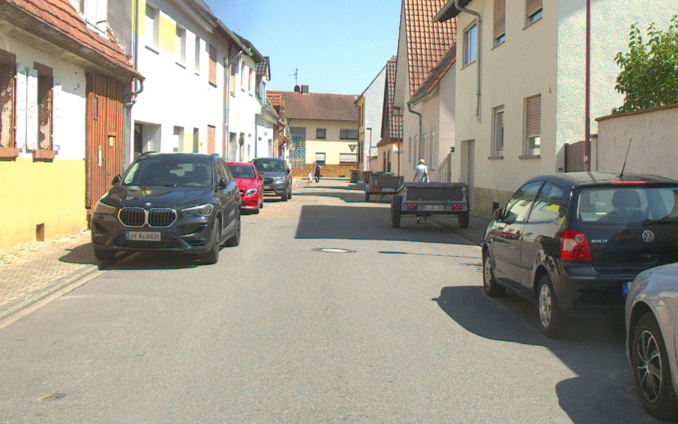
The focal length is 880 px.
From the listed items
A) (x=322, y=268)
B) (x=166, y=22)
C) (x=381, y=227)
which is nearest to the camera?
(x=322, y=268)

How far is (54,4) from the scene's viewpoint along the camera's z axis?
15792 mm

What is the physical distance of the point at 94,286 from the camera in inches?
432

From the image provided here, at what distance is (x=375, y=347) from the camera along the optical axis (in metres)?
7.41

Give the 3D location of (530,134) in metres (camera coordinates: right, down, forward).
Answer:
(4.36, -1.68, 20.00)

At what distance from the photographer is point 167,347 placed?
7425 millimetres

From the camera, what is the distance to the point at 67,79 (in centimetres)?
1615

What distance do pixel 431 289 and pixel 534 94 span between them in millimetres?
9496

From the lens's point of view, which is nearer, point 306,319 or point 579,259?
point 579,259

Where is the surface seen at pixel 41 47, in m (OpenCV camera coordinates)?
(-4.92, -2.59, 14.54)

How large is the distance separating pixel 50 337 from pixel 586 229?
4.85 m

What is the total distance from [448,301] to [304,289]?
174 cm

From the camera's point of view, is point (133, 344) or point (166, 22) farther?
point (166, 22)

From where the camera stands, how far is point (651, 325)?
19.6 ft

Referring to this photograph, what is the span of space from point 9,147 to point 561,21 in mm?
10459

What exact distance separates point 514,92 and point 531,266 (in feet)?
42.1

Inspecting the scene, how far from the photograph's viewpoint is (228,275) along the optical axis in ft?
38.9

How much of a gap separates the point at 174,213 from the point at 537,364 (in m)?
6.70

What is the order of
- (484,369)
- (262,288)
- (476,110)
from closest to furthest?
(484,369) → (262,288) → (476,110)

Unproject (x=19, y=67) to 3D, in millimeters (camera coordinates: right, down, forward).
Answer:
(-4848, -2093, 13333)

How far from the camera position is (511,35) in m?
21.3

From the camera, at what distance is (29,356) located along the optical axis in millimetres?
7087

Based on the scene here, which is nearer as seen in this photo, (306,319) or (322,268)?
(306,319)
